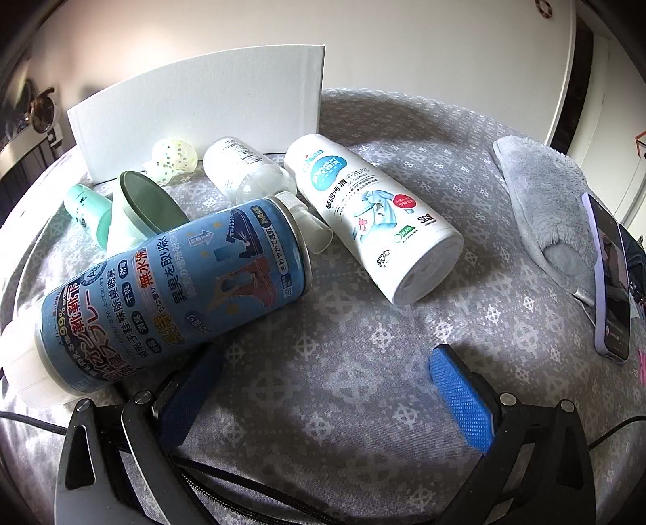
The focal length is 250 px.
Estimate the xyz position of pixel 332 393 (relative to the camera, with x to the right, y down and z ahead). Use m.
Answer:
(0.003, 0.049, 0.092)

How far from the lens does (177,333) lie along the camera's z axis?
0.081 meters

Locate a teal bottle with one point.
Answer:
[87, 211]

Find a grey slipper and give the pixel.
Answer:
(553, 194)

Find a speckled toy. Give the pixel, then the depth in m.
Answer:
[173,155], 0.174 m

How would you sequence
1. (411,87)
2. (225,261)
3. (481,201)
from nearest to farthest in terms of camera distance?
1. (225,261)
2. (481,201)
3. (411,87)

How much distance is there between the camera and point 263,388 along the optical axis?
92 mm

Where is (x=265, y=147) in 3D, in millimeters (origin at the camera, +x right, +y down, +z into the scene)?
(-56, -122, 215)

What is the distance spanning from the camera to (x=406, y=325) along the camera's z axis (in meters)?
0.113

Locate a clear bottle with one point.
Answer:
[246, 169]

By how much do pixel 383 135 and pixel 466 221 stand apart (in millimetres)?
161

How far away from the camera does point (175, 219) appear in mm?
147

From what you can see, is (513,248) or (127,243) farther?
(513,248)

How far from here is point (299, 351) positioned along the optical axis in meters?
0.104

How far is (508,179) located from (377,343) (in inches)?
9.07

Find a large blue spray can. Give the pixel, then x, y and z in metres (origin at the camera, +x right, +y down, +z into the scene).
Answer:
[173, 290], at (-0.053, 0.006, 0.077)

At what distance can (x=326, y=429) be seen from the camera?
0.270 ft

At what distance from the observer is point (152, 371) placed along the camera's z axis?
3.61 inches

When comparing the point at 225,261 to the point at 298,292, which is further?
the point at 298,292

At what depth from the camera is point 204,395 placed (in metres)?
0.079

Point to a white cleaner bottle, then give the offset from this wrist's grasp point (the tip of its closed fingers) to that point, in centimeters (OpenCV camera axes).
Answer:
[372, 214], offset (2.0, -6.2, -2.4)

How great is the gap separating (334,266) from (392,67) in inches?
26.69

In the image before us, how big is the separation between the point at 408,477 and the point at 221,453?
7.3 cm
